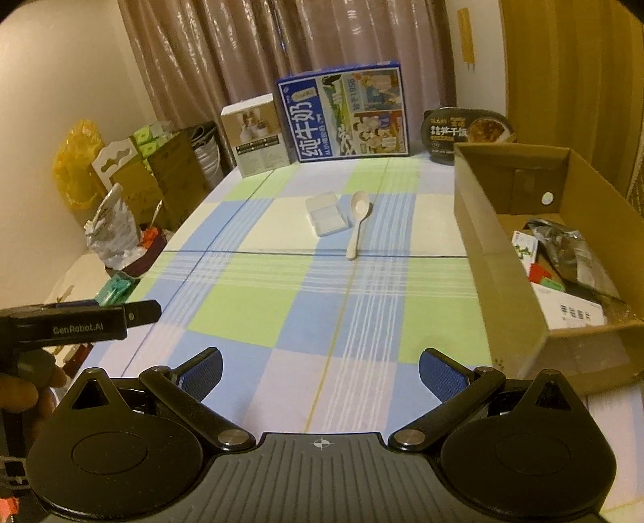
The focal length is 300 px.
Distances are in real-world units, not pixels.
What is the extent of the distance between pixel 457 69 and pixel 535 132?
0.697 m

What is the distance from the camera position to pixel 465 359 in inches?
11.26

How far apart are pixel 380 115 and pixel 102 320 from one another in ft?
2.097

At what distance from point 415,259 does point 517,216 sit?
211mm

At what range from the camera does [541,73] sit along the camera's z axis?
45.5 centimetres

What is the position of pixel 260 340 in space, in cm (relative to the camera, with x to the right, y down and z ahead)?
(-7.5, 7.7, 36.4)

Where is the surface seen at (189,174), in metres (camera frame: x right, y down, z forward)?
(-0.654, -0.522, 1.345)

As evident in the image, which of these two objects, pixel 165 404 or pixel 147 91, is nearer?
pixel 165 404

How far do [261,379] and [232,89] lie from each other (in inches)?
64.95

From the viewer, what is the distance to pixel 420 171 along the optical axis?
23.13 inches

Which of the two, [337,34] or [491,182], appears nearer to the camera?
[491,182]

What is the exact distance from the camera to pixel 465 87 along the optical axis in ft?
3.124

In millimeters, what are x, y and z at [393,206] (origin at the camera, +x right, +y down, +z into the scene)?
(127, -127, 512)

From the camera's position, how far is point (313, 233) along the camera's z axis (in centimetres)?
50.3

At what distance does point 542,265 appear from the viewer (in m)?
0.342

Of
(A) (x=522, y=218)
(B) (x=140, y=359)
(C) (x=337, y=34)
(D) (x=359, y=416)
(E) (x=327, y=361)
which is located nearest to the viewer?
(D) (x=359, y=416)

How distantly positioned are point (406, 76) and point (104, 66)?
6.014 ft

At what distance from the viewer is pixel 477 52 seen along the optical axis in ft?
2.190

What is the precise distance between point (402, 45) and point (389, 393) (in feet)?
4.923

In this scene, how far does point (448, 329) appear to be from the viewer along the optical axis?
319 mm

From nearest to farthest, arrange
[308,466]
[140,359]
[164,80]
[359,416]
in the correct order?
[308,466] → [359,416] → [140,359] → [164,80]

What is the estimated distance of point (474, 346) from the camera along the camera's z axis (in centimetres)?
29.5

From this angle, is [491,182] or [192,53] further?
[192,53]
